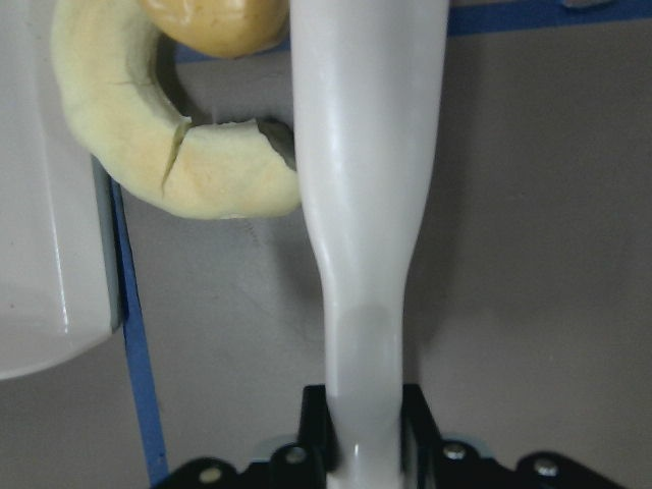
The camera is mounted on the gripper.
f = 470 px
Q: Determine the distance from the spot at pixel (609, 142) to the spot at pixel (188, 53).
[1] 6.1 inches
[2] 9.4 inches
A: [1] 6.1 inches
Q: Looking at this photo, is the spot at pixel (358, 400) farther from the camera than the spot at pixel (92, 348)?
[1] No
[2] Yes
A: [1] No
Q: which of the spot at pixel (613, 57) and the spot at pixel (349, 392) does the camera see from farther away
[1] the spot at pixel (349, 392)
[2] the spot at pixel (613, 57)
A: [2] the spot at pixel (613, 57)
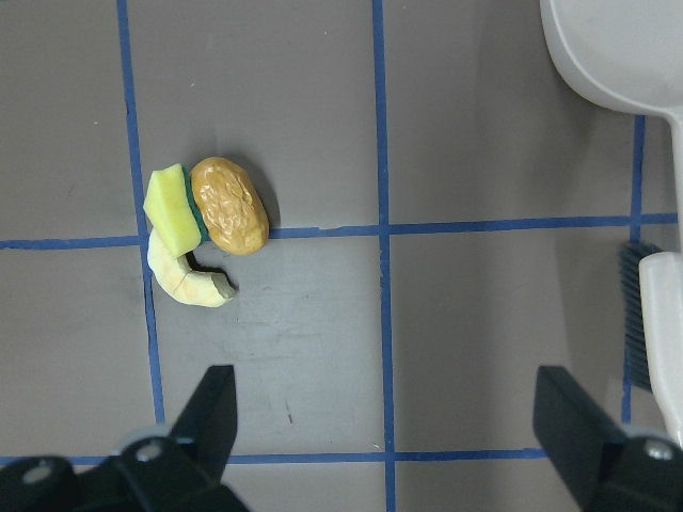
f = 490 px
Q: Determine the distance from the spot at pixel (200, 207) to the spot at pixel (306, 495).
[1] 107.5 inches
[2] 25.2 inches
[3] 12.2 inches
[4] 52.0 inches
A: [3] 12.2 inches
Q: Looking at this photo, is the spot at pixel (445, 462) farther from the camera than the spot at pixel (200, 207)?
[1] Yes
[2] No
A: [1] Yes
Q: which of the spot at pixel (648, 386) and the spot at pixel (220, 449) does the camera see from farther away
[1] the spot at pixel (648, 386)
[2] the spot at pixel (220, 449)
A: [1] the spot at pixel (648, 386)
